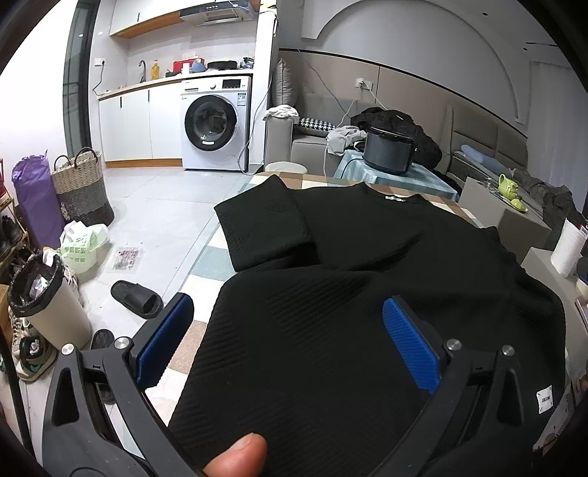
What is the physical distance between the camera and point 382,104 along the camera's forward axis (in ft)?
8.170

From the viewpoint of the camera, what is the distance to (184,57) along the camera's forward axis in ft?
7.050

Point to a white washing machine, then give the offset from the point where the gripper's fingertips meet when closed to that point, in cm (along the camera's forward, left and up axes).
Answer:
(215, 123), offset (211.0, 78.3, 122.6)

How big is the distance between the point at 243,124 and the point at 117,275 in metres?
1.887

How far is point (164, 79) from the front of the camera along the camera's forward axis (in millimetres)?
2092

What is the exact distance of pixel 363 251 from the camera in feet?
1.487

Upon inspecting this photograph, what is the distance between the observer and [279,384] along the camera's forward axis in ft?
0.713

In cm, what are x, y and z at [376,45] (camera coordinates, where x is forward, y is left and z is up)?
(205.9, -117.6, 242.9)

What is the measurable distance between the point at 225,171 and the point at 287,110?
996mm

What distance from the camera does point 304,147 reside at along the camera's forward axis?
6.777 ft

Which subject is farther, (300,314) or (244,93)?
(244,93)

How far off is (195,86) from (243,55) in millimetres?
745

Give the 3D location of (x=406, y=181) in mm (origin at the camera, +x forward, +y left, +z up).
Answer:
(1382, -820, 337)

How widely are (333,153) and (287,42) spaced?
5.716 feet

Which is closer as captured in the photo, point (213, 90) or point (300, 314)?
point (300, 314)

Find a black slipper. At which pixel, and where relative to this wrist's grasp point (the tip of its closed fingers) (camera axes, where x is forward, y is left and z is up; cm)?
(137, 299), offset (82.0, 76.5, -31.8)

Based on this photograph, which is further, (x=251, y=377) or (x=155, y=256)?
(x=155, y=256)

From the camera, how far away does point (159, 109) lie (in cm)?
227.2

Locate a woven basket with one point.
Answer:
[83,187]

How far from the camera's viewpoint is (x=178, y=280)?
118.2cm
